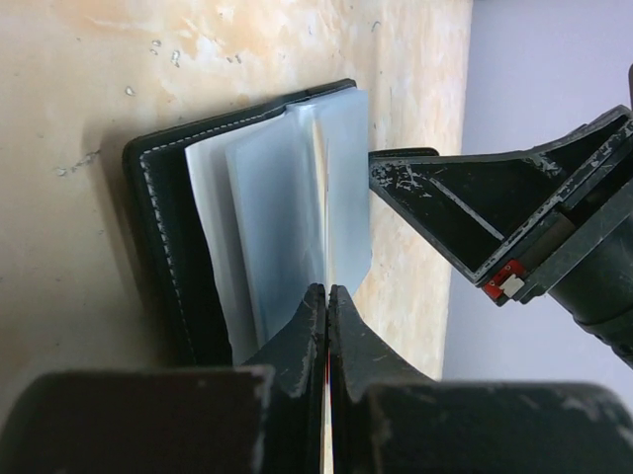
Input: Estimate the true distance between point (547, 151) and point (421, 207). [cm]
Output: ~6.2 centimeters.
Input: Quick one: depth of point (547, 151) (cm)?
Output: ~19.1 centimeters.
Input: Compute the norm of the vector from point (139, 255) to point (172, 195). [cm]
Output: ~1.9 centimeters.
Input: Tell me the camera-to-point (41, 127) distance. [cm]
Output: ~8.3 centimeters.
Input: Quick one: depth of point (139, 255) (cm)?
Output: ~10.7 centimeters.
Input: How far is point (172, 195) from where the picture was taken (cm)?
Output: ~10.0 centimeters.
